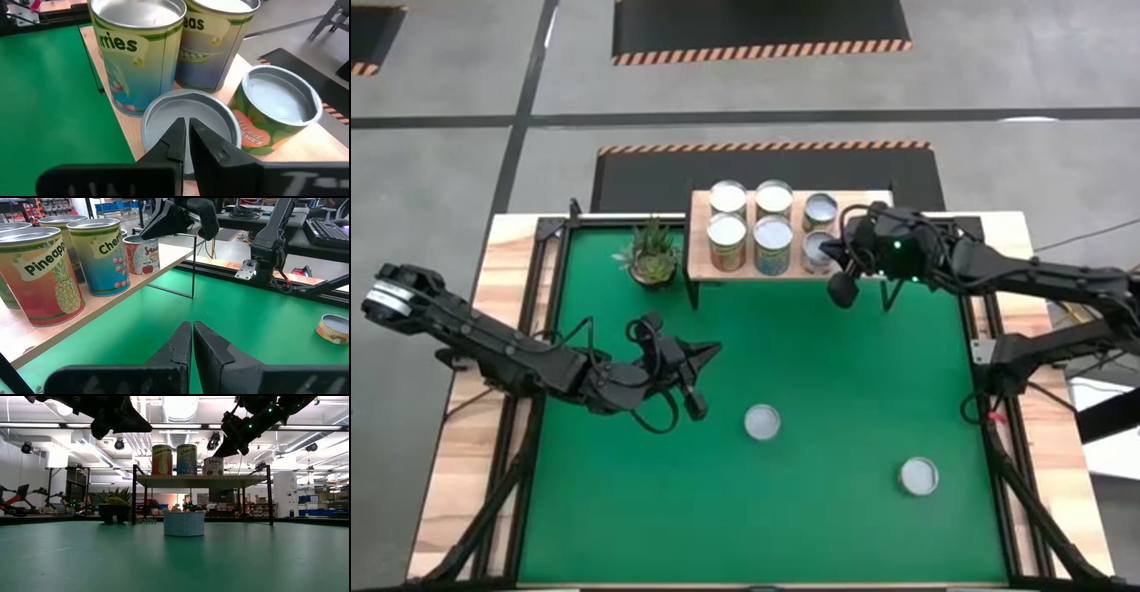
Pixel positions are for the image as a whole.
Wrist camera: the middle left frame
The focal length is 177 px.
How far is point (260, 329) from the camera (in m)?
0.413
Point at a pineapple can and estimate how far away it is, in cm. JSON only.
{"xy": [49, 274], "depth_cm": 18.3}
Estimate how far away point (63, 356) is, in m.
0.354
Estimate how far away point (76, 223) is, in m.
0.237
